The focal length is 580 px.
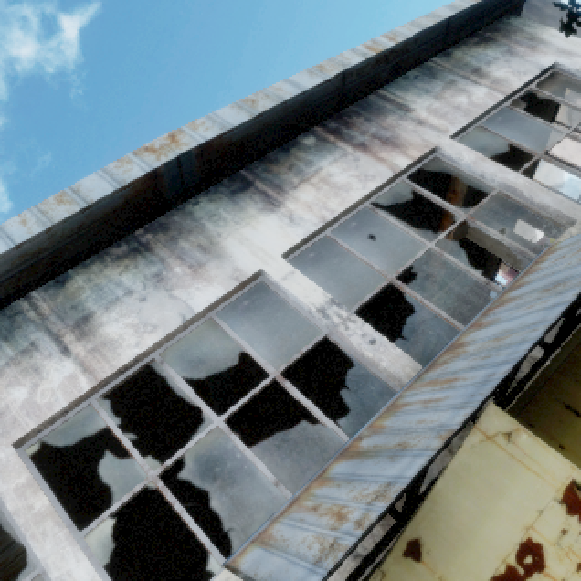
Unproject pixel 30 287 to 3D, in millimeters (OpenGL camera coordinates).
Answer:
(-3637, 75, -8189)

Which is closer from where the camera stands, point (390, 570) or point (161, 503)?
point (390, 570)

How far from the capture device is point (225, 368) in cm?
1371

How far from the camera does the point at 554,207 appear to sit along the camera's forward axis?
9.03 m

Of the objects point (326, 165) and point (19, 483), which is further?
point (326, 165)

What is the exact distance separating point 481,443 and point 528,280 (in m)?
3.74

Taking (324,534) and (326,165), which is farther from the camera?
(326,165)

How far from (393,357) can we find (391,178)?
351cm

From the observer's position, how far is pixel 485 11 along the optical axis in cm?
1245

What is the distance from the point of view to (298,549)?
4.97 metres

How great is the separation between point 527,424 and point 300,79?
674 cm

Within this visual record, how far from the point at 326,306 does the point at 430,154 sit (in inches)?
155

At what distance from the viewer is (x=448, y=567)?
4659 millimetres

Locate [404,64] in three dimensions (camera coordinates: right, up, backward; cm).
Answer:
(230, 460, -1151)

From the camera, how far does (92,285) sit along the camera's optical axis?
26.6 ft

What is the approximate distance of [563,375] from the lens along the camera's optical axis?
23.4 ft

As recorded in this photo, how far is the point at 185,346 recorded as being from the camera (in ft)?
39.2

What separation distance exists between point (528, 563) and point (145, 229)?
6620 mm

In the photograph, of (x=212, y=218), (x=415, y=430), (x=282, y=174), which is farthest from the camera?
(x=282, y=174)

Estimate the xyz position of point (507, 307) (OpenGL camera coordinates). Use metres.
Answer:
(2.62, -0.18, -7.09)

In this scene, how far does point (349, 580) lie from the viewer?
225 inches

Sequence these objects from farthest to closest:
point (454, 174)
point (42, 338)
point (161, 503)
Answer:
point (161, 503), point (454, 174), point (42, 338)

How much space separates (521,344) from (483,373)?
467mm
